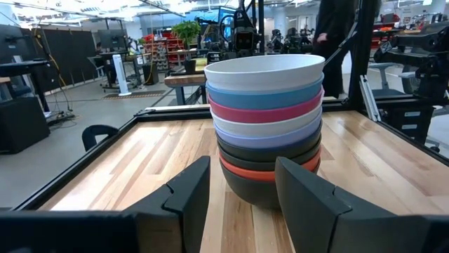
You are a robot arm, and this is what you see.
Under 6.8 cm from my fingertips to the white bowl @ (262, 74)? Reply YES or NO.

NO

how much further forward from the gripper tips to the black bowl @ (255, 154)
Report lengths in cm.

14.9 cm

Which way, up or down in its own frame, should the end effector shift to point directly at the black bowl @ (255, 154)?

down

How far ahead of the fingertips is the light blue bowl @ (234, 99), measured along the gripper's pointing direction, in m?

0.151 m

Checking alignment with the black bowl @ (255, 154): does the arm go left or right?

right

